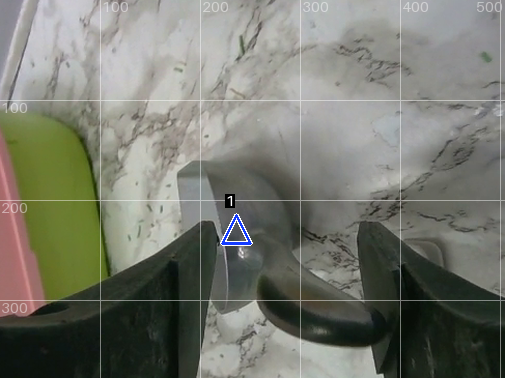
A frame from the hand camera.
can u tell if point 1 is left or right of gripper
Left.
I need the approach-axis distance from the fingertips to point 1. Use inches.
~1.0 inches.
